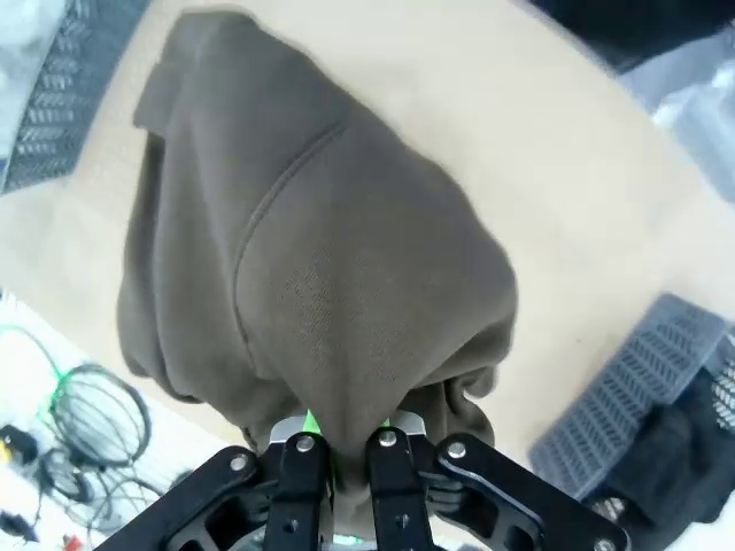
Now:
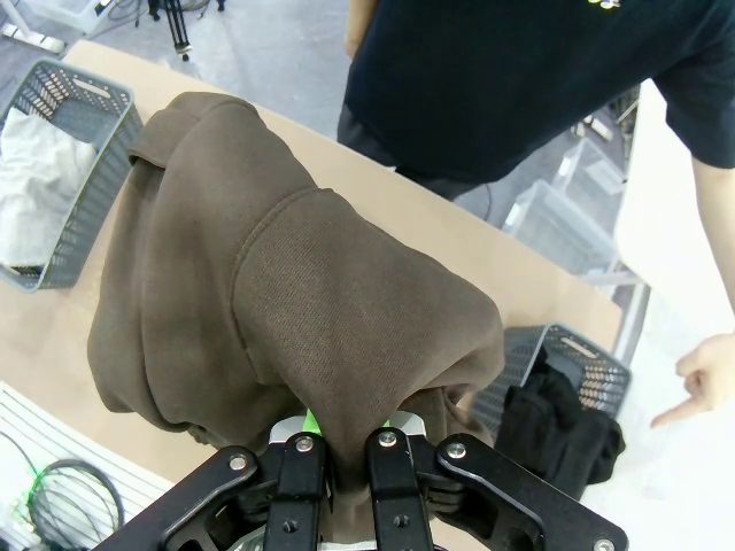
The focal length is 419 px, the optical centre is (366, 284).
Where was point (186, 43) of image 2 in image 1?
out of view
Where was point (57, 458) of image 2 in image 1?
[81, 361]
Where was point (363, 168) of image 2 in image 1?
[498, 18]
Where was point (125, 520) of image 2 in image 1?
[152, 432]
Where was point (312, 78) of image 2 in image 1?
out of view
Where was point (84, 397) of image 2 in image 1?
[89, 313]
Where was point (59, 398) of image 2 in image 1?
[62, 312]
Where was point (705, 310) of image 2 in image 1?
out of view
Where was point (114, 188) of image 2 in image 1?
[118, 41]
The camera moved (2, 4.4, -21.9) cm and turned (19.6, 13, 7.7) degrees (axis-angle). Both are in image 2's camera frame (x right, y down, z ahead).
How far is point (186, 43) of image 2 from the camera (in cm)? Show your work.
In image 1: out of view, so can't triangulate
Depth by eye ≈ 131.0 cm
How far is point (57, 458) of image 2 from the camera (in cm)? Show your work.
In image 1: (81, 361)
Lens distortion: too large to triangulate
Depth by eye ≈ 62.4 cm
